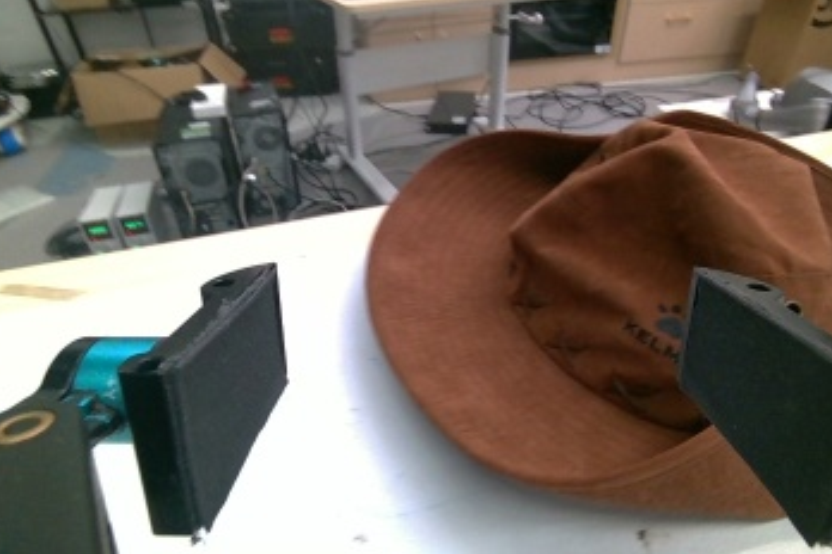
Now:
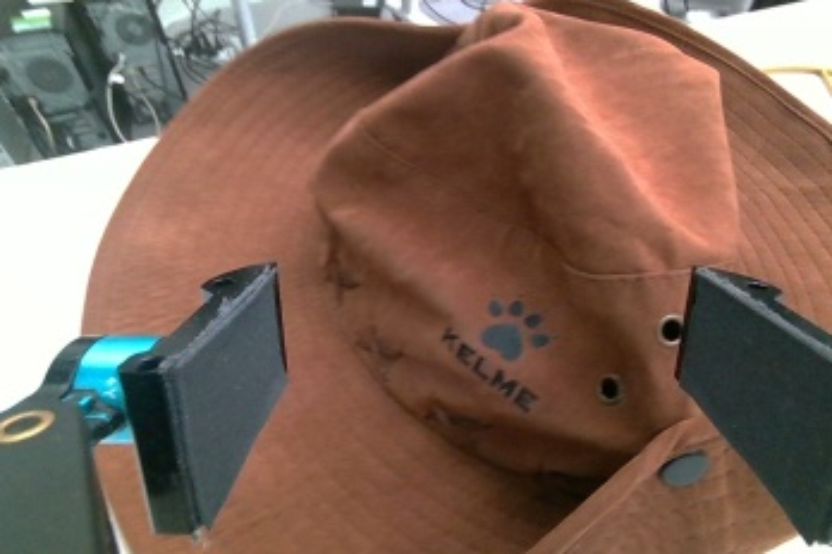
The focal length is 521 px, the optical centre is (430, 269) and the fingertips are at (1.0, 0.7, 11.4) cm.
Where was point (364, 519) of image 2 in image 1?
[571, 447]
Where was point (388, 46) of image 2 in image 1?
[544, 149]
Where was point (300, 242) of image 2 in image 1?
[490, 279]
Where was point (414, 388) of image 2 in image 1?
[597, 368]
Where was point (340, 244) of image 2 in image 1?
[533, 276]
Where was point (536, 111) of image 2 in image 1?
[692, 182]
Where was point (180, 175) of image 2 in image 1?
[405, 229]
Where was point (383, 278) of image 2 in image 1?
[576, 291]
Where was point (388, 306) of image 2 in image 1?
[574, 314]
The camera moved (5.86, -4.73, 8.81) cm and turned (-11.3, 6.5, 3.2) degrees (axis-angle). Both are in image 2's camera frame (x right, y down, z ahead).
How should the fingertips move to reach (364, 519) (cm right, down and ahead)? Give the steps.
Match in image 1: (571, 447)
Lens distortion: small
Without the rotation = (571, 447) rotated by (11.3, -6.5, -3.2) degrees = (511, 329)
Shift in y = 329 - 519 = -190 px
Pixels from centre = 329 - 269 = 60 px
Depth = (focal length * move down - pixels from centre * move ahead) / shift = (521 * (-4.73) - 60 * 8.81) / (-190) = (-2464.33 - 528.6) / (-190) = -2992.93 / (-190) = 15.8 cm
Right of the camera = (x - centre x) * depth / focal length = (364 - 430) * 15.8 / 521 = -2.0 cm
Down from the camera = (y - centre y) * depth / focal length = (519 - 269) * 15.8 / 521 = 7.6 cm
From the fingertips = (right, down, depth) - fingertips = (-2.0, 7.6, 15.8) - (1.0, 0.7, 11.4) = (-3.0, 6.9, 4.4) cm
Would closing now pinch that exact spot? no
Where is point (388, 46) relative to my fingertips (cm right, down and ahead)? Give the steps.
Match in image 1: (544, 149)
Lens distortion: small
Without the rotation = (544, 149) rotated by (11.3, -6.5, -3.2) degrees = (479, 32)
Shift in x = 479 - 388 = 91 px
Pixels from centre = 479 - 430 = 49 px
Depth = (focal length * move right - pixels from centre * move ahead) / shift = (521 * 5.86 - 49 * 8.81) / 91 = (3053.06 - 431.69) / 91 = 2621.37 / 91 = 28.8 cm
Right of the camera = (x - centre x) * depth / focal length = (388 - 430) * 28.8 / 521 = -2.3 cm
Down from the camera = (y - centre y) * depth / focal length = (46 - 269) * 28.8 / 521 = -12.3 cm
From the fingertips = (right, down, depth) - fingertips = (-2.3, -12.3, 28.8) - (1.0, 0.7, 11.4) = (-3.3, -13.0, 17.4) cm
Would closing now pinch that exact spot? no
